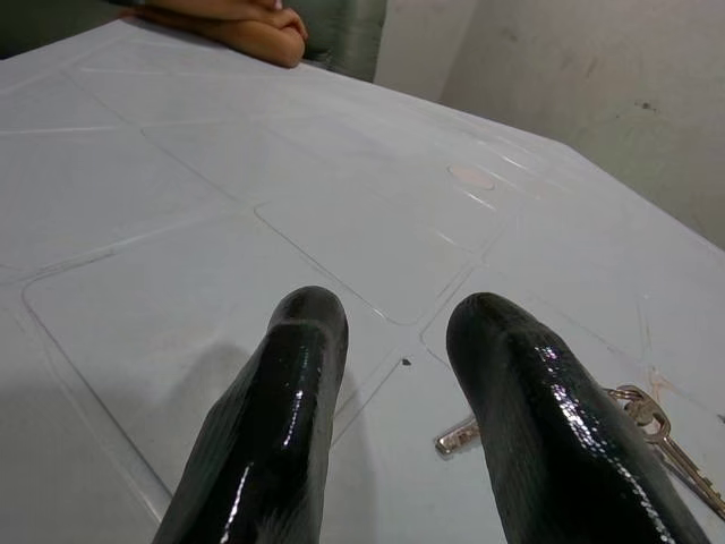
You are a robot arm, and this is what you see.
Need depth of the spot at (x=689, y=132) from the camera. About 88.5 centimetres.
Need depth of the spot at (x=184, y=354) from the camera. About 14.6 centimetres.
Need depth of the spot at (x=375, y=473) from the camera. About 13.2 centimetres.
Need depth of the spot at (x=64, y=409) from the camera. About 11.6 centimetres.
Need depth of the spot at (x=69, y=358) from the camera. About 12.9 centimetres.
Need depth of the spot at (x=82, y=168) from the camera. About 22.3 centimetres.
